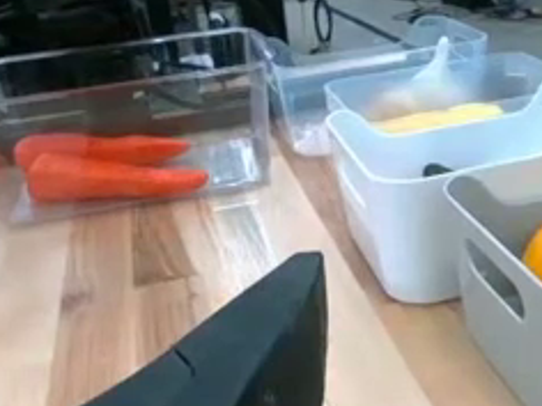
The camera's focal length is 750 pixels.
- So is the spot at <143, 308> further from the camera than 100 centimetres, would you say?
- no
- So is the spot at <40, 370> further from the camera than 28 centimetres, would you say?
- yes
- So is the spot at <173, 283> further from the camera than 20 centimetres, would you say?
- yes
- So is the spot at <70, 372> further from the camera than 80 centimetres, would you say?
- no
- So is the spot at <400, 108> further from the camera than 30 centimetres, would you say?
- yes
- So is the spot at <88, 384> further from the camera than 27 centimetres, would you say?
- yes
